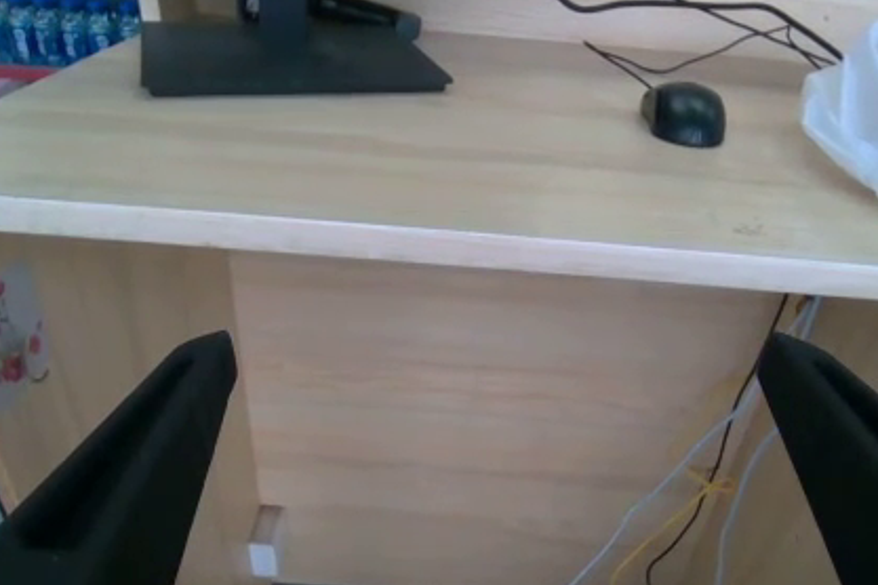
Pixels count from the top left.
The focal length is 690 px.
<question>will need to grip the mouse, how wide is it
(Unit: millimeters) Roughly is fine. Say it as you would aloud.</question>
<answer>fifty-five millimetres</answer>
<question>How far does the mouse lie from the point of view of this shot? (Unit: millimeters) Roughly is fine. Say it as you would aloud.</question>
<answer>four hundred sixty-two millimetres</answer>
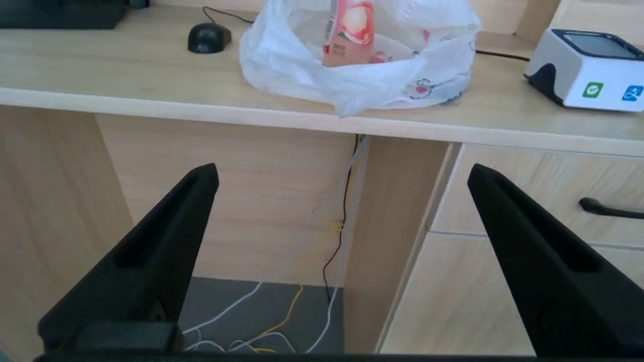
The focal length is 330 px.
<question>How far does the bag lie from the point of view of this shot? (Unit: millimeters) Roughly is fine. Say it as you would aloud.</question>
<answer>three hundred eight millimetres</answer>
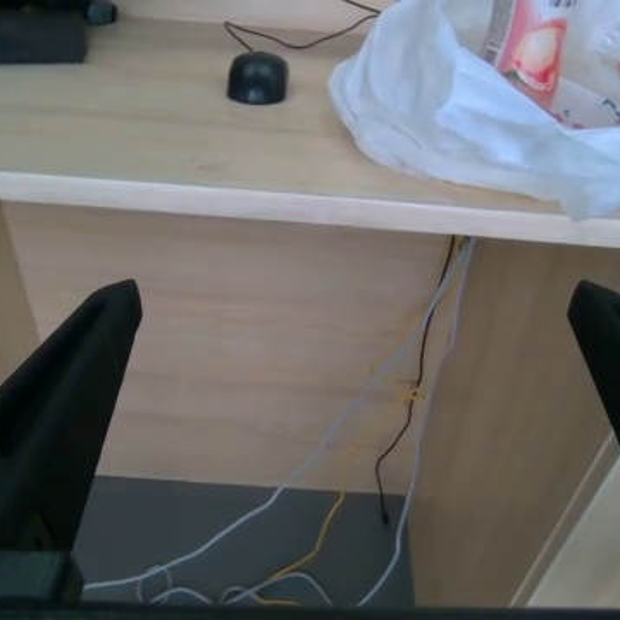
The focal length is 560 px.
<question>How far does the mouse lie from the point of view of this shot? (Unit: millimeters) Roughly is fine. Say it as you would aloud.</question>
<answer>four hundred sixty-three millimetres</answer>
